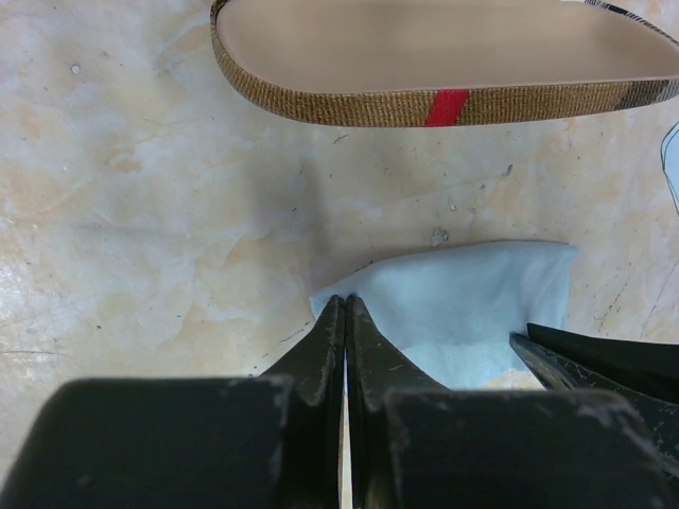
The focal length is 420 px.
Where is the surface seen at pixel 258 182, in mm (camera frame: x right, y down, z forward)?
(-30, -25, 146)

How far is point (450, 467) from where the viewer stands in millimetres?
30

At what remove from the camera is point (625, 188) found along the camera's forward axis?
0.212 meters

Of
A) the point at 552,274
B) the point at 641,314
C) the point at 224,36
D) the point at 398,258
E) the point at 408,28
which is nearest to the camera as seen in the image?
the point at 224,36

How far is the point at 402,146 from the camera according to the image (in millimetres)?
162

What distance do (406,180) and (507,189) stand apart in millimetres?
52

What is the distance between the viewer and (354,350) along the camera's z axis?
9.5 centimetres

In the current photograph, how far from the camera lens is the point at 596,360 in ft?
0.528

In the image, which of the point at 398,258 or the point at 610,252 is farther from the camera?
the point at 610,252

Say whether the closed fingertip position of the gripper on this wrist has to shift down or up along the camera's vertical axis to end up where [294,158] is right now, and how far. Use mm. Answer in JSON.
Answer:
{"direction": "up", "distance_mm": 54}

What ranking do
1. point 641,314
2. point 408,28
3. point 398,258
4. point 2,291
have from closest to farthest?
point 2,291
point 408,28
point 398,258
point 641,314

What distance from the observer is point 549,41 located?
0.168m

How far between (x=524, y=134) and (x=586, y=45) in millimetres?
39

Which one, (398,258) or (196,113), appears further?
(398,258)

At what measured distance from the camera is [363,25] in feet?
0.469

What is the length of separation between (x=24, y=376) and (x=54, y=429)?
137mm

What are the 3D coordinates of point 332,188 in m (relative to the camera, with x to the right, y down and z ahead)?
(-0.005, -0.025, 0.156)

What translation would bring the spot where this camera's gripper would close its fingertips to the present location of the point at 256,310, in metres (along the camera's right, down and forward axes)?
(-0.035, 0.002, 0.010)

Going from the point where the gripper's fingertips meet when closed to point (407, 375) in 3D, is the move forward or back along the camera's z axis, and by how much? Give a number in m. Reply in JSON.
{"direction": "back", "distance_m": 0.069}

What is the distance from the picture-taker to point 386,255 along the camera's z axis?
17.3 cm

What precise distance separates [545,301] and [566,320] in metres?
0.026

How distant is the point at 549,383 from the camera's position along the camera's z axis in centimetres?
19.0

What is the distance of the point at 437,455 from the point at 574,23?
19.0 cm

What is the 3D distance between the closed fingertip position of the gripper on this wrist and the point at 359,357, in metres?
0.059

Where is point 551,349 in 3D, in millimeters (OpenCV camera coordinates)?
(93, 42, 185)
